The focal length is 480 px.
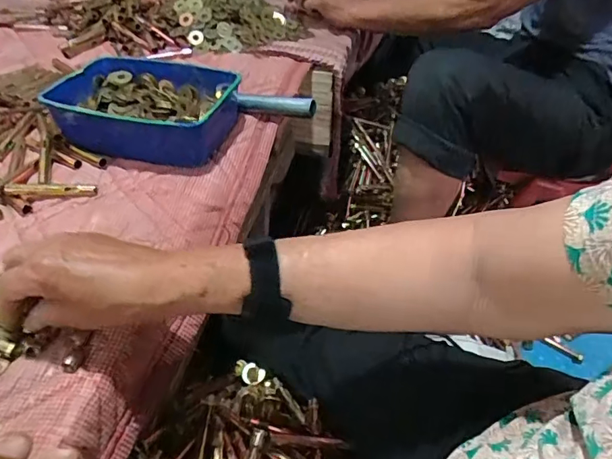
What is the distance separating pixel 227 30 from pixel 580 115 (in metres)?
0.649

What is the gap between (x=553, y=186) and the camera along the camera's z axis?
94.8cm

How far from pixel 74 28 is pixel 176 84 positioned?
36.9 centimetres

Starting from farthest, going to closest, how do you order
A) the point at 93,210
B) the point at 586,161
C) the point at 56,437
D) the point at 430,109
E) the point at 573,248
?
the point at 586,161, the point at 430,109, the point at 93,210, the point at 56,437, the point at 573,248

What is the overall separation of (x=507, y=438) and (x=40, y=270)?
1.175 ft

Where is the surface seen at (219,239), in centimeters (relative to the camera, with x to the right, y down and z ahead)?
(-9.2, 1.1, 51.6)

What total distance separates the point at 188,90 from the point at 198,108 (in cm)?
4.3

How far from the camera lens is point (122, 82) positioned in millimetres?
618

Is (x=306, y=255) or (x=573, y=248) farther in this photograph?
(x=306, y=255)

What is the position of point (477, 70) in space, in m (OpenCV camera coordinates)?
(0.263, -0.244, 0.722)

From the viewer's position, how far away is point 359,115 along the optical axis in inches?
45.32

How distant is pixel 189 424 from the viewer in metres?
0.481

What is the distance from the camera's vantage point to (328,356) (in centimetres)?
52.1

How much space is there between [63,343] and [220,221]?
0.200m

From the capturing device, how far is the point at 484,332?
1.196ft

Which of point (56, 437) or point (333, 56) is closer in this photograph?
point (56, 437)

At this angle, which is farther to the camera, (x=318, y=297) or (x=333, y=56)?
(x=333, y=56)

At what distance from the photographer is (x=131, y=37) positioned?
0.802 m

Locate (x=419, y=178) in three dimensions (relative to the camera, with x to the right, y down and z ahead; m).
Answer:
(0.188, -0.084, 0.781)

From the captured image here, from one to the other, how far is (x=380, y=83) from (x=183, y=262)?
95.8 cm

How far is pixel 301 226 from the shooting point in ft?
3.642

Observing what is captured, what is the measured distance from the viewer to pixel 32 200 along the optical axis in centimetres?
50.6

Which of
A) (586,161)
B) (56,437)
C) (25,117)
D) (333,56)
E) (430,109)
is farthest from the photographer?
(586,161)
